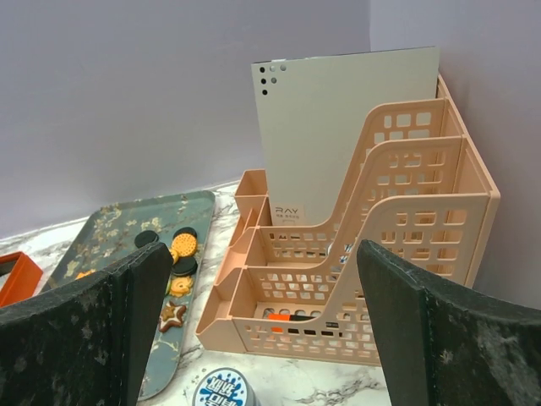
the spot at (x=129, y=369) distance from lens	10.9 cm
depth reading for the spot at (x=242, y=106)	69.6 cm
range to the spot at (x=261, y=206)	59.5 cm
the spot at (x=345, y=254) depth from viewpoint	41.0 cm
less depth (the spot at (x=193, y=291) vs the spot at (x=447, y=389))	The spot at (x=447, y=389)
